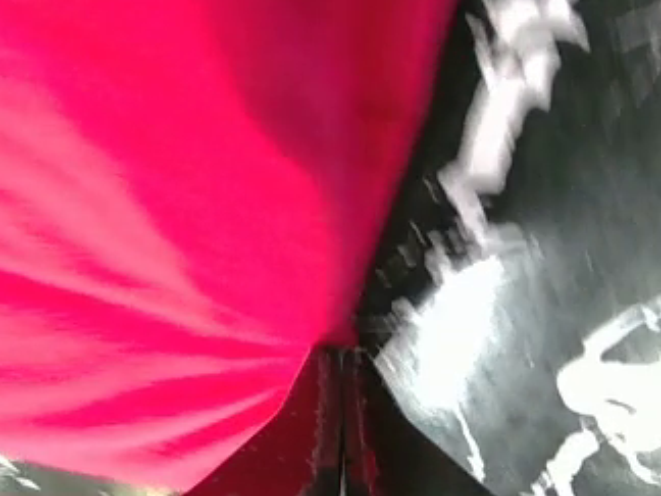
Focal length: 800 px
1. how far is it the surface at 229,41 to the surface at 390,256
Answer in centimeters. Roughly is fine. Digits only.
5
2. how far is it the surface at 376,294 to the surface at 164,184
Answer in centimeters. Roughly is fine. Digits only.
4
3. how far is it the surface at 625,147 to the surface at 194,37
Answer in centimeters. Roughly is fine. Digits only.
6
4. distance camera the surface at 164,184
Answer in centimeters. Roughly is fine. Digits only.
12
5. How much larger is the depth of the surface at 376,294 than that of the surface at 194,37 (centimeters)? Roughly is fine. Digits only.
3
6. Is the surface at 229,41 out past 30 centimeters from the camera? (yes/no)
no
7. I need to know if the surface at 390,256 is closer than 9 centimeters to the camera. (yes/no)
no
